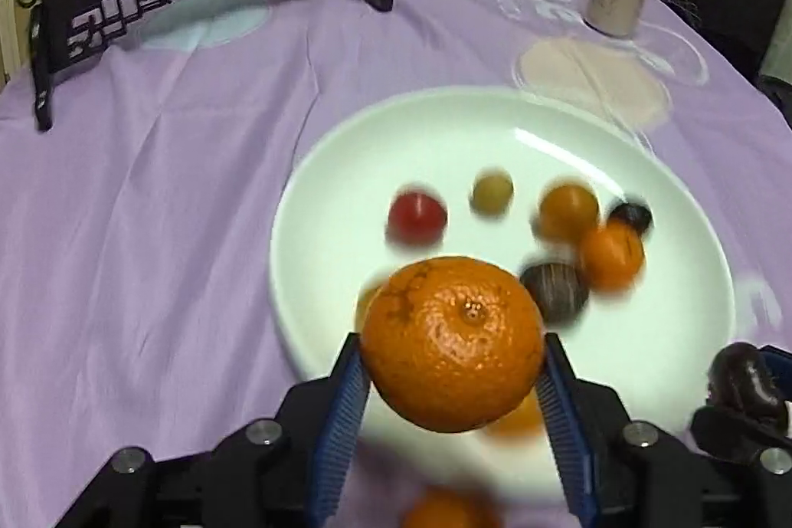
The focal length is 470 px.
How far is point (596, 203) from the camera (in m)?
0.265
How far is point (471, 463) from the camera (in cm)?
17.3
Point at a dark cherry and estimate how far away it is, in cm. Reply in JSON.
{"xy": [741, 385], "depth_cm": 12.3}
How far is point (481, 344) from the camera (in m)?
0.101
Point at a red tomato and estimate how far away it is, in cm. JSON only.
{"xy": [418, 216], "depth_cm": 24.6}
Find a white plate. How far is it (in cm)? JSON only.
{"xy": [652, 344], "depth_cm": 23.9}
